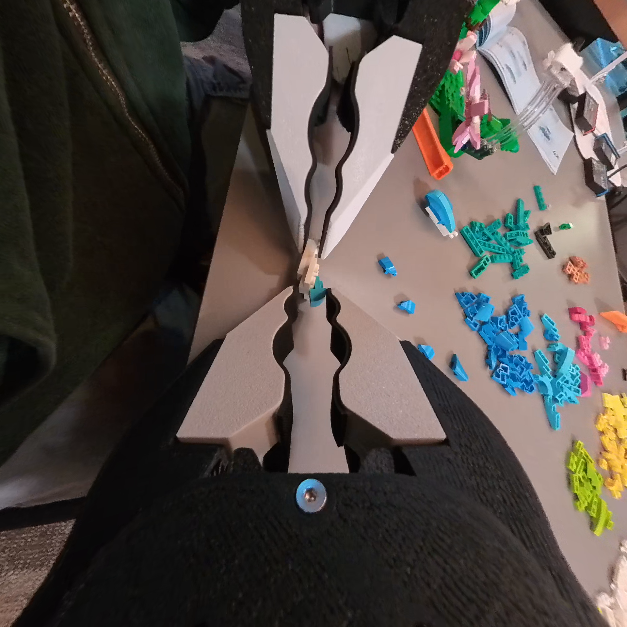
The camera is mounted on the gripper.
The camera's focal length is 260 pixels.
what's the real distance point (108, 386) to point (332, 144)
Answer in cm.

Around 24.1 centimeters

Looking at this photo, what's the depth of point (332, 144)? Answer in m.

Around 0.197 meters

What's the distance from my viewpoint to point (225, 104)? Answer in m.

Around 0.266 meters

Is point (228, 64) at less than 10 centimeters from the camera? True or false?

False

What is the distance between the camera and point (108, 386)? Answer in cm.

Around 18.9 centimeters

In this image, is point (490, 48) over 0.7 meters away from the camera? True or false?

False

